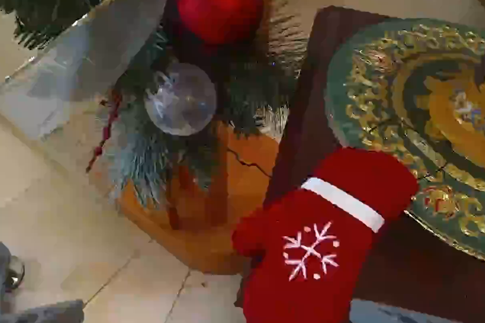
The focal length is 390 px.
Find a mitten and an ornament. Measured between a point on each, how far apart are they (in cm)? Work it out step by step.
Mitten: pixel (314, 236), depth ≈ 21.2 cm
Ornament: pixel (182, 106), depth ≈ 40.5 cm
Offset across the image ≈ 14.8 cm
Depth offset = 40.5 − 21.2 = 19.3 cm
Distance = √(offset across the image² + depth offset²) = √(14.8² + 19.3²) = 24.3 cm
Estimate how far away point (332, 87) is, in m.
0.299
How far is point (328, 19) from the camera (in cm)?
36.6
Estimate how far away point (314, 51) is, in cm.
33.7
